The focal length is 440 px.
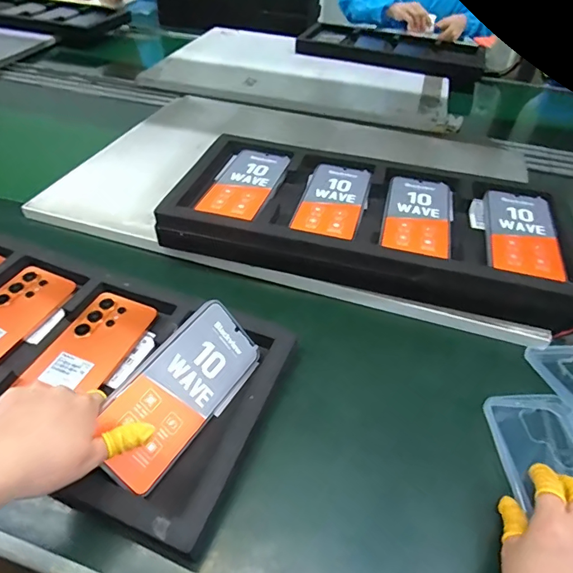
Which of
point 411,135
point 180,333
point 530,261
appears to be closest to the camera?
point 180,333

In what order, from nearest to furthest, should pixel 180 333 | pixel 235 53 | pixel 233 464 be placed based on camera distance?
pixel 233 464, pixel 180 333, pixel 235 53

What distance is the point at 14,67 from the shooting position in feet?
3.402

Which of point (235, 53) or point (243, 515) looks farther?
point (235, 53)

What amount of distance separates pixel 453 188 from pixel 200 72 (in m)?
0.713

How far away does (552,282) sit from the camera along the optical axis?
44.9 centimetres

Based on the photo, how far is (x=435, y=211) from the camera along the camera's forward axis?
545 mm

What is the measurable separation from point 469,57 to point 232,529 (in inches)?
48.29

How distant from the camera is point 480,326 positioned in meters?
0.494

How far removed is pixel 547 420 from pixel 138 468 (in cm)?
37.9

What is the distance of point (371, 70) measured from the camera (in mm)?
1098

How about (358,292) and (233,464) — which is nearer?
(233,464)

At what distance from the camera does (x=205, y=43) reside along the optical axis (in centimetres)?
121.6

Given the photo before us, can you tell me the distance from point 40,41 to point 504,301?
53.18 inches

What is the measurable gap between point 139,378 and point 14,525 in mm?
150

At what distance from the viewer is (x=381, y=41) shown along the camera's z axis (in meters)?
1.206

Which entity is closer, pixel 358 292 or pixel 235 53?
pixel 358 292

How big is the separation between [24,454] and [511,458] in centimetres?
39.1

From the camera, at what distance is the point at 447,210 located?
1.827ft

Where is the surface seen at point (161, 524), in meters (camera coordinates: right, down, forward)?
(-0.093, 0.178, 0.329)

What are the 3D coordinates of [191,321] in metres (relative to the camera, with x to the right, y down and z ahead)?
(-0.090, 0.033, 0.416)

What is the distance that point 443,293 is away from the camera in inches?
19.39

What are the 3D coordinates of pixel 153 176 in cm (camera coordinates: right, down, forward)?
(-22.0, -18.2, 72.9)
